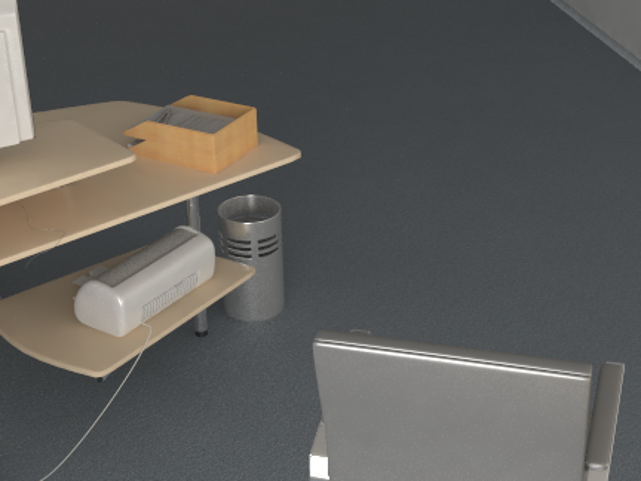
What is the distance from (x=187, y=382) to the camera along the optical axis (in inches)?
160

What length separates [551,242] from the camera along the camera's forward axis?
4.86 m

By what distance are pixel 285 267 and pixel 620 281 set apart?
1.18 m

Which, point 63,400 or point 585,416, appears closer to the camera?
point 585,416

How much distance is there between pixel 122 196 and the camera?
140 inches

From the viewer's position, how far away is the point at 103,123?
4.02m

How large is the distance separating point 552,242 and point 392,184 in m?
0.77

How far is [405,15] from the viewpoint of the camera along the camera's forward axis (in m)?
7.23

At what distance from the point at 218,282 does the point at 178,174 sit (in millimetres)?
493

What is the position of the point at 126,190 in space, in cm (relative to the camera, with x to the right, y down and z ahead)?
(-53, -13, 360)

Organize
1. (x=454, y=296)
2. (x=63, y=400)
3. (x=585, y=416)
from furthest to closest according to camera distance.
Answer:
(x=454, y=296) → (x=63, y=400) → (x=585, y=416)

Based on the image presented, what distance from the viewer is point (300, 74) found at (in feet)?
21.2

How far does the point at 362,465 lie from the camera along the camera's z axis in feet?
8.24

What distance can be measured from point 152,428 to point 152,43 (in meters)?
3.43

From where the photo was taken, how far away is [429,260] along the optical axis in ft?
15.6

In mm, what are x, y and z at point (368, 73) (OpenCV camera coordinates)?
(235, -809, 6453)

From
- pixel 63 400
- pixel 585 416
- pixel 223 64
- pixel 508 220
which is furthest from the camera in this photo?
pixel 223 64

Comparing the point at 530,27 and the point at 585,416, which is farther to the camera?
the point at 530,27

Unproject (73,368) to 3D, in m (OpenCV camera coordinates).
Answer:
(-0.69, 0.36, 3.65)

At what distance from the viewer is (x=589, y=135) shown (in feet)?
18.8

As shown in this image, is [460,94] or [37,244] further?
[460,94]

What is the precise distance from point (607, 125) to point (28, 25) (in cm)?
320

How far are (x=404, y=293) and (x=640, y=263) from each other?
876mm
